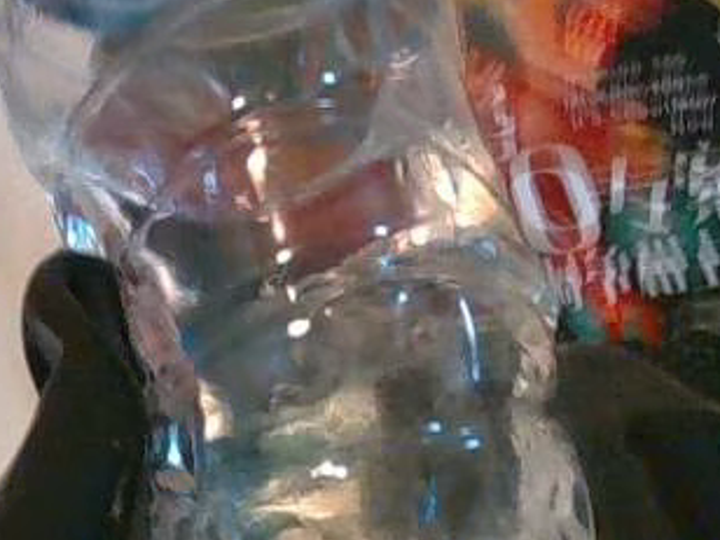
Give me the range from the camera to the surface at x=622, y=298. A rough figure will do.
Answer:
20cm
Give me the range from the camera to the surface at x=265, y=19. A rough figure will do.
Answer:
10cm
Give me the range from the camera to the surface at x=414, y=260. A rough figure will do.
Answer:
9cm
Give me the range from the camera to the surface at x=543, y=17. A rough figure will do.
Answer:
24cm
Give me the range from the camera to the surface at x=155, y=368. A rough figure will do.
Answer:
9cm
Give me the range from the camera to the surface at x=442, y=323. A rough figure will do.
Answer:
9cm
Quick sanity check: the surface at x=583, y=111 more than 10cm out from the camera?
Answer:
yes
